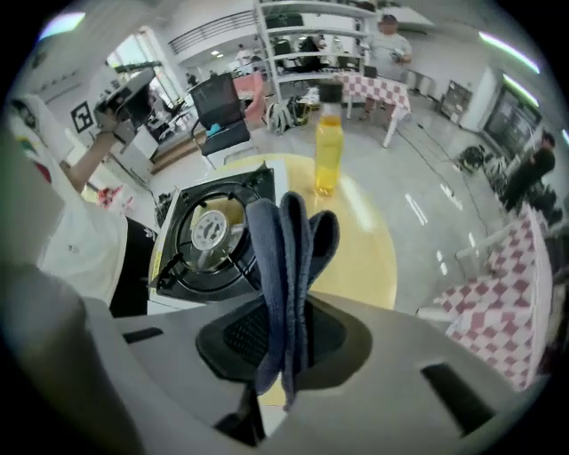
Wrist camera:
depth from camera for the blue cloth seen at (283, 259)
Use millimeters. ~74 millimetres.
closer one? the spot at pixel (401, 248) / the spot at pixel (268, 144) The spot at pixel (401, 248).
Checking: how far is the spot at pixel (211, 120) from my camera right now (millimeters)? ~1102 millimetres.
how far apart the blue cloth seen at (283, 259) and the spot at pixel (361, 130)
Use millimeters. ~2351 millimetres.
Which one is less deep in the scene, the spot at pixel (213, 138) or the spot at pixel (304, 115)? The spot at pixel (213, 138).
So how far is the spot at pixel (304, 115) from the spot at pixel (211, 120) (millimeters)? ~1289 millimetres.
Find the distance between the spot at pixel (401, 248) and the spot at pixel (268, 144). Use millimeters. ~1886 millimetres.
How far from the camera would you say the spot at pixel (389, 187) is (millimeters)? ~1131 millimetres.
